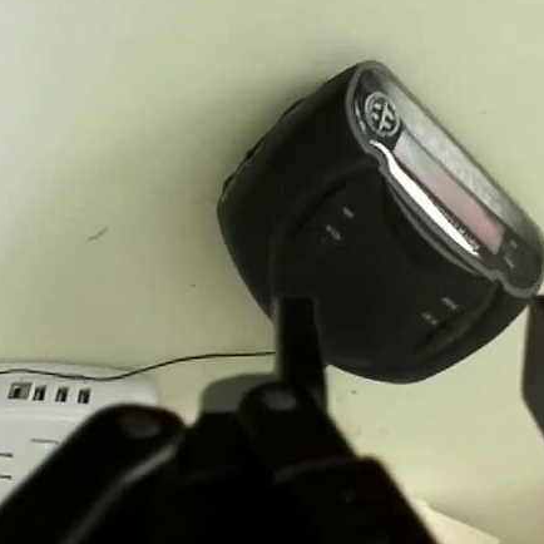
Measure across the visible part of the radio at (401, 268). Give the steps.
Physical size ≈ 13.2 cm
Opposite edges: (270, 129), (478, 349)
Apparent size = √((478 - 270)² + (349 - 129)²) = 303 px
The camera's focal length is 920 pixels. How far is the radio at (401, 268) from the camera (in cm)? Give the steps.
Depth = focal length · physical size / apparent size = 920 · 13.2 / 303 = 40.1 cm
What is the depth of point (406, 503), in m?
0.096
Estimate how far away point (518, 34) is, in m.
0.386
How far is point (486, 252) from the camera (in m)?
0.384
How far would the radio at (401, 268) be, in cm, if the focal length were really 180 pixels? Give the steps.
Depth = focal length · physical size / apparent size = 180 · 13.2 / 303 = 7.8 cm
